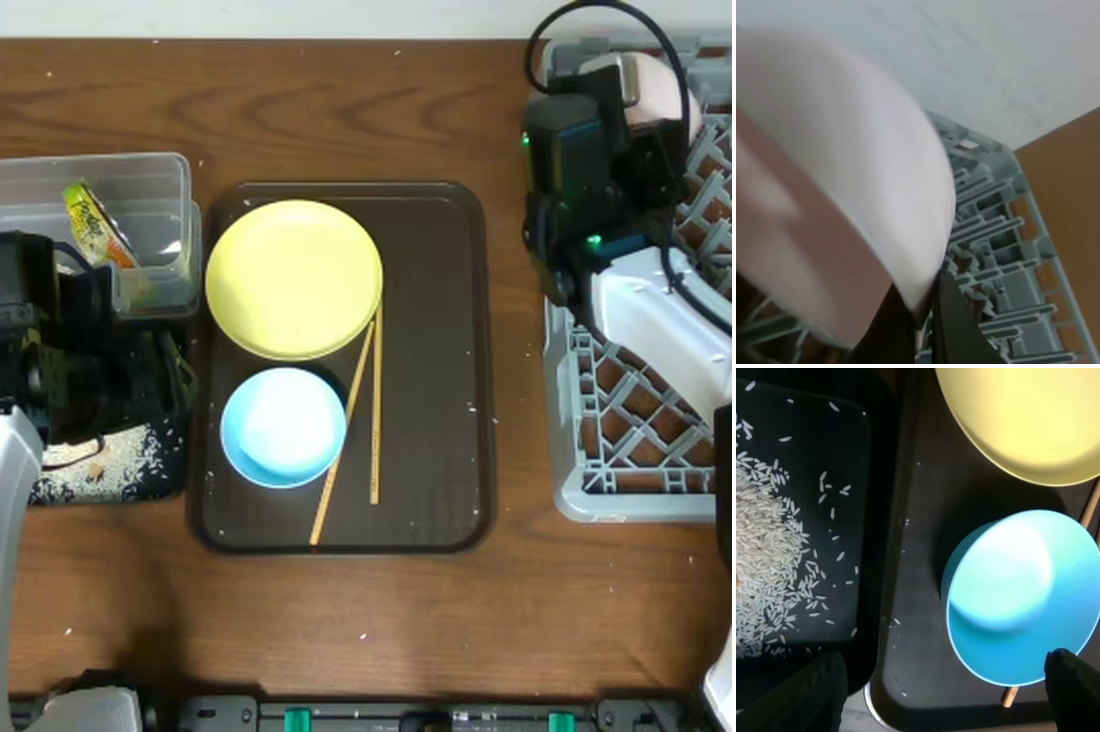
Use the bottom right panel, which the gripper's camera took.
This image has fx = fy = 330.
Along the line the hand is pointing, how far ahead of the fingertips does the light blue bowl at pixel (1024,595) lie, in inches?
Looks like 5.9 inches.
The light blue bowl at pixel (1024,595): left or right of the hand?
From what I can see, right.
